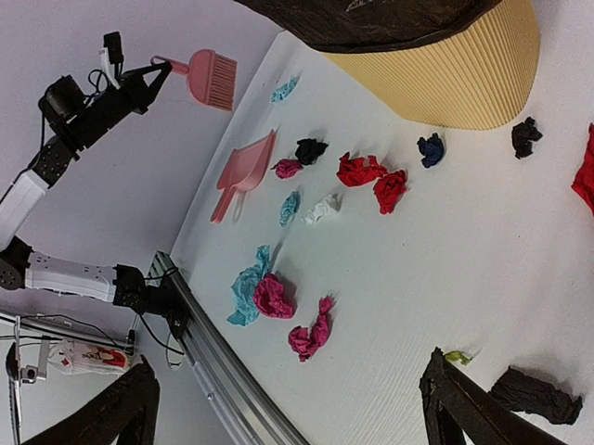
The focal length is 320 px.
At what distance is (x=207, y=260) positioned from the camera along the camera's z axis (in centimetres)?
65.2

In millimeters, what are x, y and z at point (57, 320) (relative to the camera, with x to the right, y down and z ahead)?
(-643, 269, 689)

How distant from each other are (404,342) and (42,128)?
2.498ft

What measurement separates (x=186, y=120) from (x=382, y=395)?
0.754 m

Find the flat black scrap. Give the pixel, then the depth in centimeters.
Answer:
[534,394], 17.2 centimeters

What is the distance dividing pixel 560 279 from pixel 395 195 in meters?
0.198

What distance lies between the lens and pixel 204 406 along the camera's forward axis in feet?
1.592

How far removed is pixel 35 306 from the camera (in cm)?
65.5

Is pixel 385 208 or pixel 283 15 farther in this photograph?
pixel 385 208

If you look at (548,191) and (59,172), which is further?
(59,172)

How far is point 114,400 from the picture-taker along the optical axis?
67 millimetres

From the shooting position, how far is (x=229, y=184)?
0.676 meters

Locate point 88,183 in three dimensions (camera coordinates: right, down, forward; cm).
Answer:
(-49.2, -9.7, 66.8)

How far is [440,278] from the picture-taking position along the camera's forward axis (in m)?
0.286

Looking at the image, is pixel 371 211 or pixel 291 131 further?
pixel 291 131

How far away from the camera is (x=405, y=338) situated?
292mm

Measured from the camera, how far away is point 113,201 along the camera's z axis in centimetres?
71.7

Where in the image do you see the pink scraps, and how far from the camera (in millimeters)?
[311,334], 375 millimeters

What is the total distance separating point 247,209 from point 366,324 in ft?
1.108
